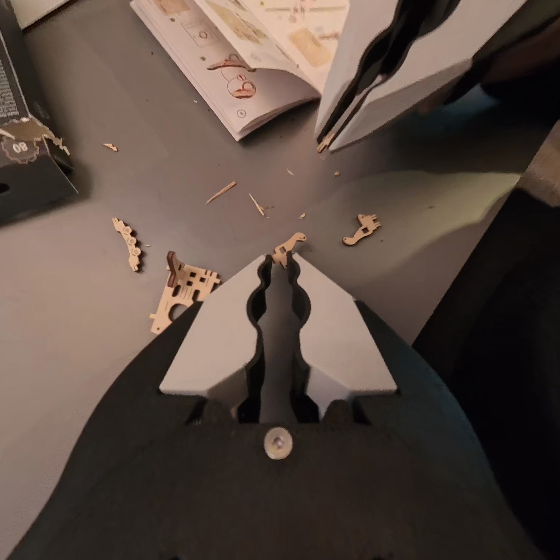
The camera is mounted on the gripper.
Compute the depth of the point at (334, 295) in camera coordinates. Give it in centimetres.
9.8 cm
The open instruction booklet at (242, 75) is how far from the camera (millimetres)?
179 mm
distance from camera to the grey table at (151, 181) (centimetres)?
17.4 cm
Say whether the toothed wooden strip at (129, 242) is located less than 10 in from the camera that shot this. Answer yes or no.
yes
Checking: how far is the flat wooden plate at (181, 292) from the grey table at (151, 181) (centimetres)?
8.9 cm
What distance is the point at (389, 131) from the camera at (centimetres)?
19.6 cm
